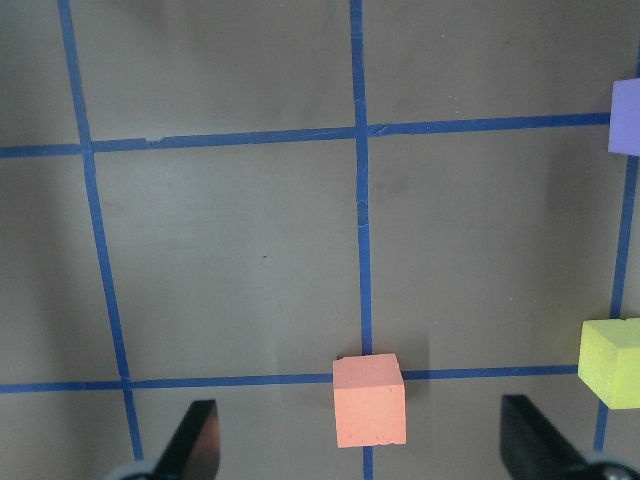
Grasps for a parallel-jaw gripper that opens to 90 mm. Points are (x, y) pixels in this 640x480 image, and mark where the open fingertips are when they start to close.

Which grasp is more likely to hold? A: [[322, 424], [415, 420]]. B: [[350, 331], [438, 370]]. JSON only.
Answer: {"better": "A", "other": "slips"}

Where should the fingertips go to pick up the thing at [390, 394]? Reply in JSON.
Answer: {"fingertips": [[323, 399], [412, 395]]}

